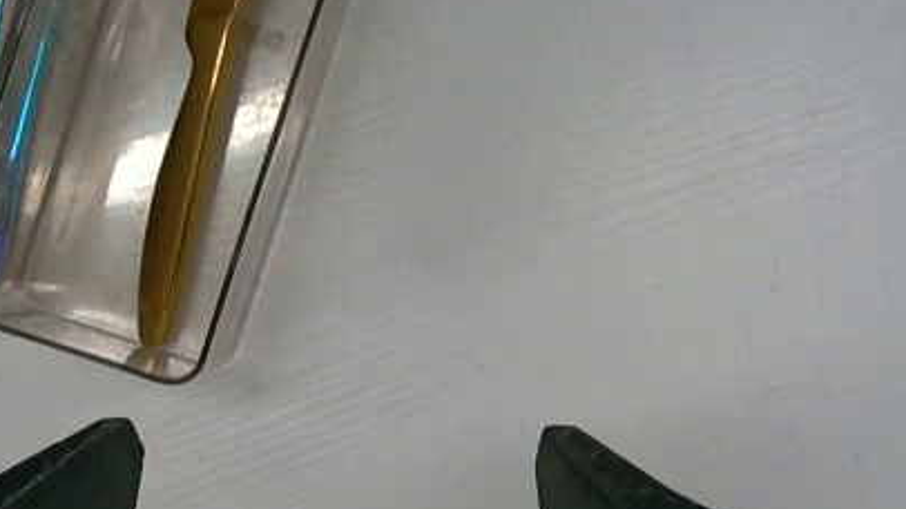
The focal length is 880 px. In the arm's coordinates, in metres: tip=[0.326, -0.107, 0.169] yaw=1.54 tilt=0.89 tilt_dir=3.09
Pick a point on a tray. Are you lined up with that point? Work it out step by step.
Tray: pixel (300, 128)
Where the gripper would land if lowered vertically: (341, 392)
Gap right in the image ≈ -0.015 m
Gap up in the image ≈ 0.091 m
Image right, in the arm's axes = (cos(yaw), sin(yaw)) = (cos(1.54), sin(1.54)) = (0.031, 1.000)
Image up, in the arm's axes = (-sin(yaw), cos(yaw)) = (-1.000, 0.031)
Move = gap right · image right + gap up · image up = -0.015 · (0.031, 1.000) + 0.091 · (-1.000, 0.031) = (-0.091, -0.012) m
Target = tip + move = (0.326, -0.107) + (-0.091, -0.012) = (0.235, -0.119) m
Length of the move = √((-0.091)² + (-0.012)²) = 0.092 m
Lined up (within 0.02 m)? 0.092 ≥ 0.02, so no
